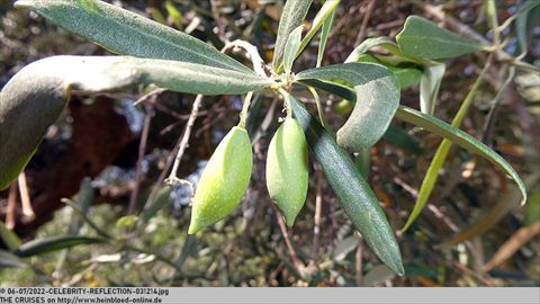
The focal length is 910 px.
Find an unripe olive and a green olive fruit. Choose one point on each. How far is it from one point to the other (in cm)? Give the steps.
Unripe olive: at (223, 180), depth ≈ 16.2 cm
Green olive fruit: at (288, 169), depth ≈ 16.5 cm
Difference across the image ≈ 1.2 cm
Depth difference = 16.5 - 16.2 = 0.3 cm
Distance = √(difference across the image² + depth difference²) = √(1.2² + 0.3²) = 1.2 cm
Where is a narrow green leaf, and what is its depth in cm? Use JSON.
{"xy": [350, 189], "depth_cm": 17.6}
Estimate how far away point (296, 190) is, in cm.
16.6
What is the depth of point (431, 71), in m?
0.237
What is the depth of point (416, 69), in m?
0.234
